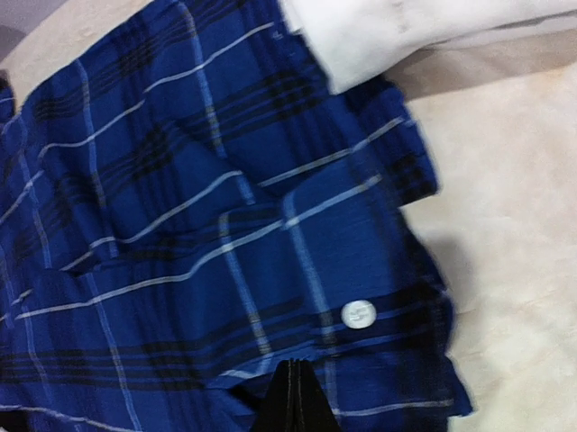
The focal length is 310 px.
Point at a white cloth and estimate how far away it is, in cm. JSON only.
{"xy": [357, 38], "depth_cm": 12.8}
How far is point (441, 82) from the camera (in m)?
0.169
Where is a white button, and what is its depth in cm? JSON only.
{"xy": [359, 314], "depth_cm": 12.3}
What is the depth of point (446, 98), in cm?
16.8
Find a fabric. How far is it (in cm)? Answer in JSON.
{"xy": [199, 202], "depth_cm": 19.0}
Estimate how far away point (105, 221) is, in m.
0.210
